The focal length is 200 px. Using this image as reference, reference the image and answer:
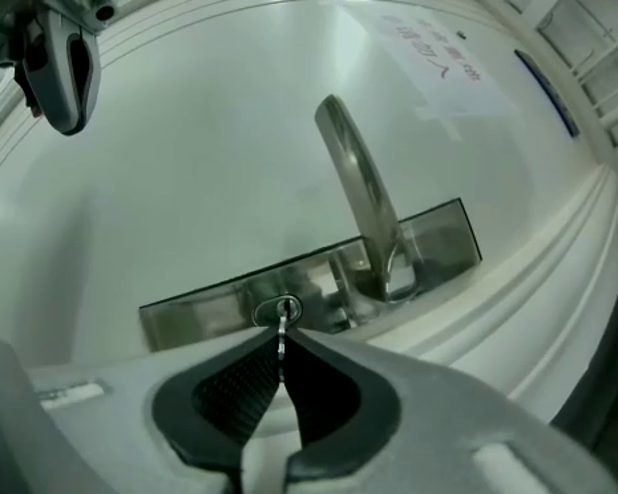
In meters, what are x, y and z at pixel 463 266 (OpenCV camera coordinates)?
(0.149, 0.021, 0.174)

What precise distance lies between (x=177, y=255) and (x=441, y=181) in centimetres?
26.9

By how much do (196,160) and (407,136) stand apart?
0.729 ft

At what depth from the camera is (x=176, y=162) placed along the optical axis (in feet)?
0.540

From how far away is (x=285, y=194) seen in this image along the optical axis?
0.172 meters

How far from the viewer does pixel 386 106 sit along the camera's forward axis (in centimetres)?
19.1

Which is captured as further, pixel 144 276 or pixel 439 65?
pixel 439 65

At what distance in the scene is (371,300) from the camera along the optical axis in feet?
0.526

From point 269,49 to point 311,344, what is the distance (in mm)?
322

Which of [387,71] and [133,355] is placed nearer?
[133,355]

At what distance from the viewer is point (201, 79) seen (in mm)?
176

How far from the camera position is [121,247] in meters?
0.151

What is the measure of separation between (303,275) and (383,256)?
6.8 cm

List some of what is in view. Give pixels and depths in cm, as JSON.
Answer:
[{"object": "keyhole", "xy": [282, 308], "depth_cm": 15.4}]

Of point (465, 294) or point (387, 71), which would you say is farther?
point (387, 71)

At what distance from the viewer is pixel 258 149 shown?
17.3cm

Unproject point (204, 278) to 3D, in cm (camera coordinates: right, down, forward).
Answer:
(-8.8, 2.8, 15.7)

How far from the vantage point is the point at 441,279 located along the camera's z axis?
0.558ft
